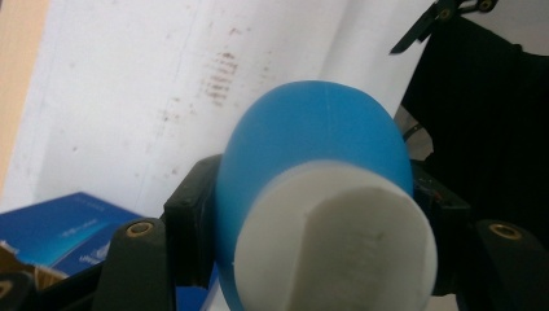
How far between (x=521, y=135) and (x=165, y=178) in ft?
1.667

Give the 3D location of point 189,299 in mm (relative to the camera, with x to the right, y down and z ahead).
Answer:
(-89, 153, 296)

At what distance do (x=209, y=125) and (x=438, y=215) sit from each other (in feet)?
1.154

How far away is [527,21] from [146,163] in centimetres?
128.2

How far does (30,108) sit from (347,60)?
462 mm

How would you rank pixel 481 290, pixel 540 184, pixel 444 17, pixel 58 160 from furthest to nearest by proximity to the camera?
1. pixel 58 160
2. pixel 540 184
3. pixel 444 17
4. pixel 481 290

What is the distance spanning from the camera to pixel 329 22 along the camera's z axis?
0.367 m

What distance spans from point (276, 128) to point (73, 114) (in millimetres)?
444

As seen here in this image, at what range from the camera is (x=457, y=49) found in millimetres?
453

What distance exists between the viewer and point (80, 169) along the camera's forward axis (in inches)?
16.40

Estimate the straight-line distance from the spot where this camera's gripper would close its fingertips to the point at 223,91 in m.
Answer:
0.301

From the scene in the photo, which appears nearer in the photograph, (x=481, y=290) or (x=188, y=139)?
(x=481, y=290)

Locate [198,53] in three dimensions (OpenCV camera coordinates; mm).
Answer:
(-102, -139, 383)

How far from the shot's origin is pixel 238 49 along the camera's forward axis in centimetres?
37.9

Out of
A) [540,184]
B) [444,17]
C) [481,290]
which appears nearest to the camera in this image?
[481,290]

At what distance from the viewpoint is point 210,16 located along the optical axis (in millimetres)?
376

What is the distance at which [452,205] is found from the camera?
74mm

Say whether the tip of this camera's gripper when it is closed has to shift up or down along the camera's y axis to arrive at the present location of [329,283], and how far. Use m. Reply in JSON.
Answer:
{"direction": "down", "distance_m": 0.019}

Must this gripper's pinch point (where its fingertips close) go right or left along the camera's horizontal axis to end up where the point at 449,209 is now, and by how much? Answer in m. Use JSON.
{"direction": "right", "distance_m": 0.036}

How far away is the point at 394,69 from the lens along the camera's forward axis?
0.368 m

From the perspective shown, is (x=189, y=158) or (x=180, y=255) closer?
(x=180, y=255)

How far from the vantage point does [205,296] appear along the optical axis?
308 mm

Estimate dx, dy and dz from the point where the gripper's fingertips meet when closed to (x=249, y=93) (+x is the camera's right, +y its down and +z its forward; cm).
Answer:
(-4.4, -9.1, 27.2)

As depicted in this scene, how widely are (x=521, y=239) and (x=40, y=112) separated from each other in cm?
53.5

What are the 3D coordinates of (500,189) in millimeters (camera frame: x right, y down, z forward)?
(320, 48, 391)

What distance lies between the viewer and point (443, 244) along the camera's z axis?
74mm

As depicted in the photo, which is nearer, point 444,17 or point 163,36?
point 444,17
